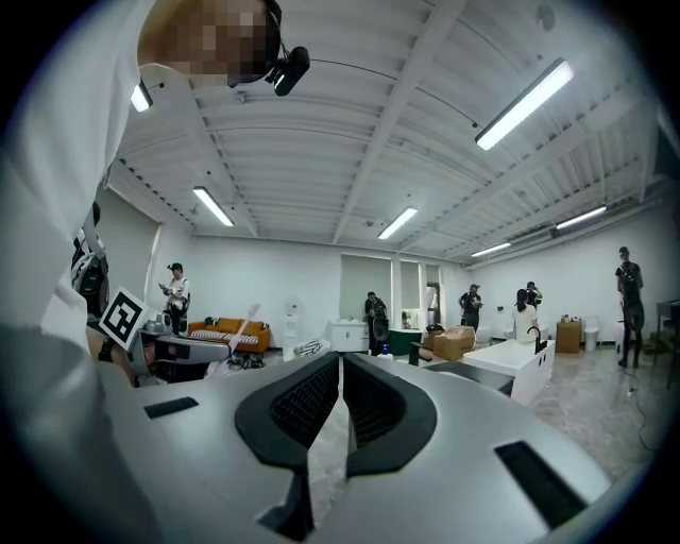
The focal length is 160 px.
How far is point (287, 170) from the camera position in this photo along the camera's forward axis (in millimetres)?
1930

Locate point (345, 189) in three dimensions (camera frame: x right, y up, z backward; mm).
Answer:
(62, 1270, -2332)

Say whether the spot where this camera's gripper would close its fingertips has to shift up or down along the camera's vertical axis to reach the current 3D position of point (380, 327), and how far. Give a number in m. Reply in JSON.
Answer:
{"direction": "down", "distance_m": 1.057}

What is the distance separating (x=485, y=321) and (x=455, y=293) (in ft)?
4.168

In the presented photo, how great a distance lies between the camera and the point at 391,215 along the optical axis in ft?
9.685

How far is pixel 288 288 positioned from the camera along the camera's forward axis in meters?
3.669

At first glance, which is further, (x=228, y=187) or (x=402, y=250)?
(x=402, y=250)

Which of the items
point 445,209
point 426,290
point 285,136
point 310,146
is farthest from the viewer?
point 426,290

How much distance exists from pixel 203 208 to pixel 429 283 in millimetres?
6283

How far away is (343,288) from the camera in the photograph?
13.126 feet

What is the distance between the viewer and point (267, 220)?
3.280 meters

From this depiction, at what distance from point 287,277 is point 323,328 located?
1.485m

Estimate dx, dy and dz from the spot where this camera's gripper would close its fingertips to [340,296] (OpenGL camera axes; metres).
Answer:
(-0.026, -0.585, -3.840)

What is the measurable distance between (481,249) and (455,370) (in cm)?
425.2

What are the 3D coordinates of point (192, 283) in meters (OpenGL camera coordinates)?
(-3.749, -0.298, -3.177)

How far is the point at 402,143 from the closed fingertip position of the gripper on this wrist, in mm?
2123

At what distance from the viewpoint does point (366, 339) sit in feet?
11.195

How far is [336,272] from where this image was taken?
3987mm

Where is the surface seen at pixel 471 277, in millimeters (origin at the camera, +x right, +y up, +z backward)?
(4281, -216, -4474)

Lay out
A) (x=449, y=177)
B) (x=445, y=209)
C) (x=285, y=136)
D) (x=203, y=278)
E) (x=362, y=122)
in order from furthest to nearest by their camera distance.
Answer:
(x=203, y=278) → (x=445, y=209) → (x=449, y=177) → (x=285, y=136) → (x=362, y=122)

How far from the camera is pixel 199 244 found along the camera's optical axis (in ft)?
11.057

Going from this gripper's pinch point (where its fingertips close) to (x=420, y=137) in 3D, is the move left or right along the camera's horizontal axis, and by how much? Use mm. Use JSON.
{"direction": "right", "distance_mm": 858}

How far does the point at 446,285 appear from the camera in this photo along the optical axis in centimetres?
456.5

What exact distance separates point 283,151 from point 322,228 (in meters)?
2.119

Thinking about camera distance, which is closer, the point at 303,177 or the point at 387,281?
the point at 303,177

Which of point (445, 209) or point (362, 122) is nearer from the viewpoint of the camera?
point (362, 122)

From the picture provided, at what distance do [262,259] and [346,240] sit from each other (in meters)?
2.140
